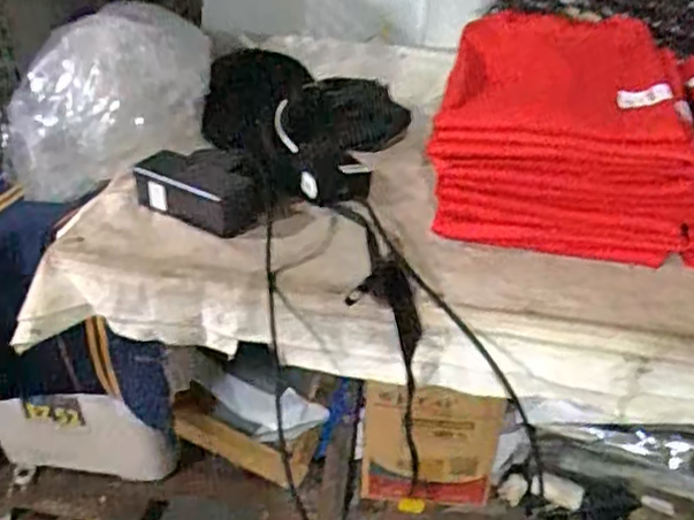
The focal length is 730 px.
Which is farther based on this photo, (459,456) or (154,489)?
(154,489)

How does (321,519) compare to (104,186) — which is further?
(321,519)

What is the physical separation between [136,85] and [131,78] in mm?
13

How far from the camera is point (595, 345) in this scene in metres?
0.66

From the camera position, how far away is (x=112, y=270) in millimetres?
727

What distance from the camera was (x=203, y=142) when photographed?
0.82 meters

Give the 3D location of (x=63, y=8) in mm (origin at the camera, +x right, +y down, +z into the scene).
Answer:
(-309, -274, 801)

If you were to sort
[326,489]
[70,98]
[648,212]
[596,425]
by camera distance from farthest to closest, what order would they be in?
[326,489]
[596,425]
[70,98]
[648,212]

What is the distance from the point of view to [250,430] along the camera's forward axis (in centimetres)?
123.9

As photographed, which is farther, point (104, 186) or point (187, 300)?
point (104, 186)

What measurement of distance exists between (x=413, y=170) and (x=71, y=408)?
685mm

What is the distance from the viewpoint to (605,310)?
0.67 meters

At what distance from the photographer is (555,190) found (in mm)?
706

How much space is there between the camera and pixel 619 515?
1127 millimetres

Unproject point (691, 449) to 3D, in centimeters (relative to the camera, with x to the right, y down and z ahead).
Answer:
(49.2, 27.1, 104.0)

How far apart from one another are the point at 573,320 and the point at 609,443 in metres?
0.53

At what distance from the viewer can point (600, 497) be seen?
113.5cm

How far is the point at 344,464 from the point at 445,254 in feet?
1.88

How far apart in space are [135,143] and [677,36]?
0.67 meters

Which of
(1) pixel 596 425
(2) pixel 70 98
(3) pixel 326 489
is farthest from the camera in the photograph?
(3) pixel 326 489

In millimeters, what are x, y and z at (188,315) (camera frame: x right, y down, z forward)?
(-158, 56, 733)

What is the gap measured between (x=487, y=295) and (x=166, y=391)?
386mm

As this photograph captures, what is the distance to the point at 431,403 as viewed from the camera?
39.87 inches
